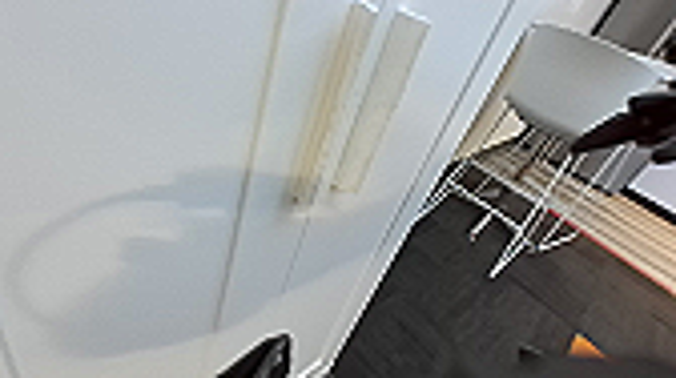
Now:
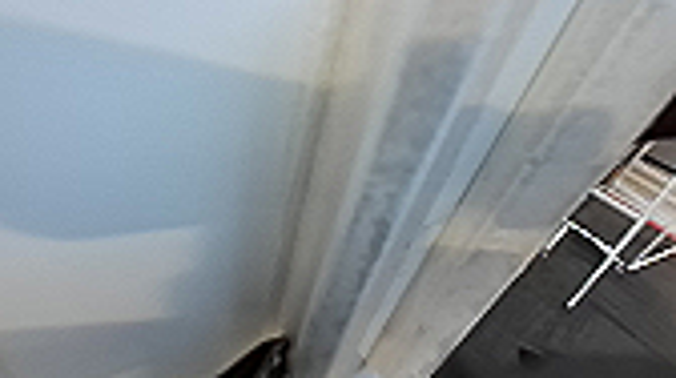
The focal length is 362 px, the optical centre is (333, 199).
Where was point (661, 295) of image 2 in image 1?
[561, 270]
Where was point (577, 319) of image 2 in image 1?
[496, 287]
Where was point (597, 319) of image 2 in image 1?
[511, 287]
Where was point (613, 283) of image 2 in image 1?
[525, 261]
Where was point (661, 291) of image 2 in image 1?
[561, 267]
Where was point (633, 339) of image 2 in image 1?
[538, 302]
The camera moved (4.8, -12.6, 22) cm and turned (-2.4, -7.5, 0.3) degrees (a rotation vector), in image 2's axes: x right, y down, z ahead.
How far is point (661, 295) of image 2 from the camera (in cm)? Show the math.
Match in image 1: (561, 270)
Lens distortion: small
Corrected for the turn = (561, 270) rotated by (2.4, 7.5, -0.3) degrees = (632, 259)
Shift in y = 259 - 295 = -36 px
Pixels from centre = 259 - 199 = 60 px
Depth = (focal length * move down - pixels from centre * move ahead) / shift = (362 * (-12.6) - 60 * 22) / (-36) = (-4561.2 - 1320) / (-36) = -5881.2 / (-36) = 163.4 cm
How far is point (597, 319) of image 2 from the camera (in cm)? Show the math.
Match in image 1: (511, 287)
Lens distortion: small
Corrected for the turn = (511, 287) rotated by (2.4, 7.5, -0.3) degrees = (573, 276)
Shift in y = 276 - 319 = -43 px
Pixels from centre = 276 - 199 = 77 px
Depth = (focal length * move down - pixels from centre * move ahead) / shift = (362 * (-12.6) - 77 * 22) / (-43) = (-4561.2 - 1694) / (-43) = -6255.2 / (-43) = 145.5 cm
